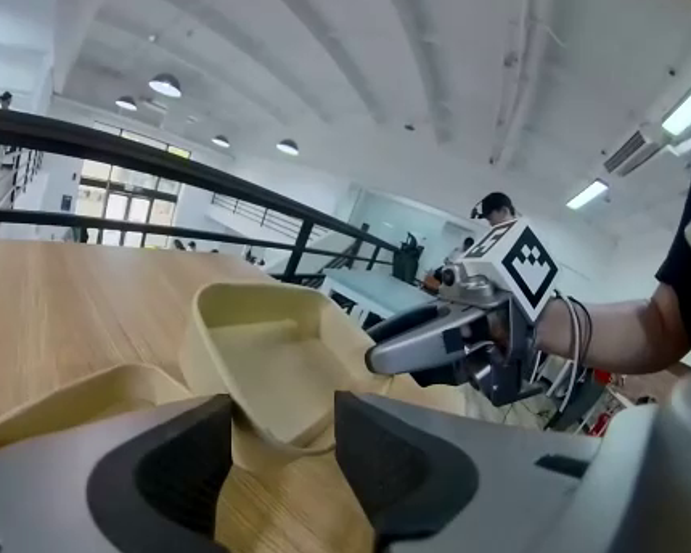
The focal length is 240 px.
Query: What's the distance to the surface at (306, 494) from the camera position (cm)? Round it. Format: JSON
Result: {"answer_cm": 19}
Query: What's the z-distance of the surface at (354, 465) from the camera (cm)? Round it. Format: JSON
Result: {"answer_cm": 9}
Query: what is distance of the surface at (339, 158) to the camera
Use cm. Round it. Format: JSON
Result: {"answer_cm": 404}
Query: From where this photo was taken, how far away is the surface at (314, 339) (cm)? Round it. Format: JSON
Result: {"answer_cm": 19}
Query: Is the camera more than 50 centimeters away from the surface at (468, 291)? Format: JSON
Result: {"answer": false}
